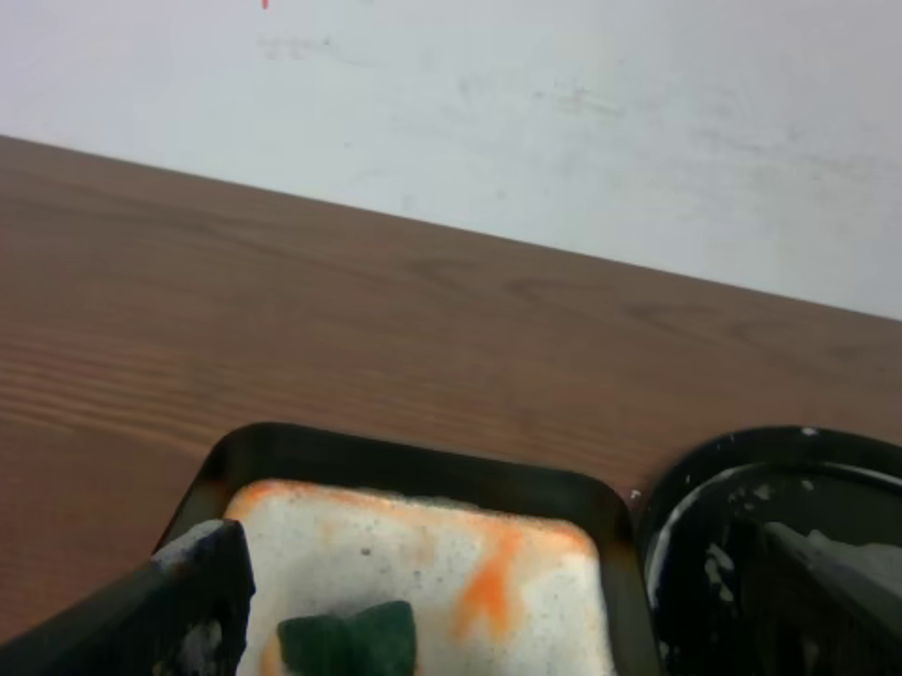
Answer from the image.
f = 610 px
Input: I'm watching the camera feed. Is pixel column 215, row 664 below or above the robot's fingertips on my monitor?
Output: below
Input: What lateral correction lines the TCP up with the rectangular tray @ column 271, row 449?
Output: 10.7 centimeters left
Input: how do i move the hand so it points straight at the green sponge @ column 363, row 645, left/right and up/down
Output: 4.6 centimeters left and 11.9 centimeters down
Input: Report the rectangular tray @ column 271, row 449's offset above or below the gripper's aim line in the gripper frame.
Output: 10.3 centimeters down
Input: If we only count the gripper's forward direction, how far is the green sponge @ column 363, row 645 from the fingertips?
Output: 7.4 centimeters
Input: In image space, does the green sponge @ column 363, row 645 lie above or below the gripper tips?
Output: below
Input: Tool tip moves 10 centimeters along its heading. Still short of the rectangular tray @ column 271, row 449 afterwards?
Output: yes
